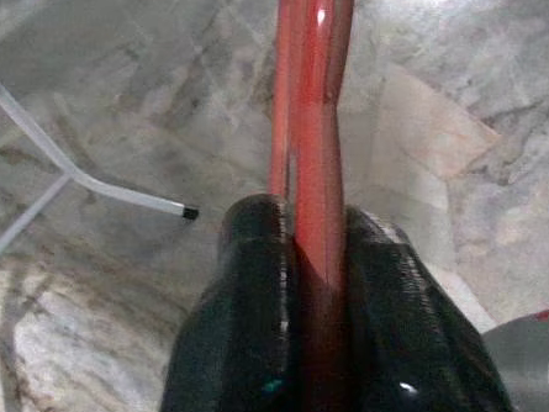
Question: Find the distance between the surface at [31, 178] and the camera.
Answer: I'd estimate 105.0 centimetres.

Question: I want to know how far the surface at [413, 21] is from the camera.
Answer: I'd estimate 135.4 centimetres.

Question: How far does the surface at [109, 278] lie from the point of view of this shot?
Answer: That's 92.8 centimetres.

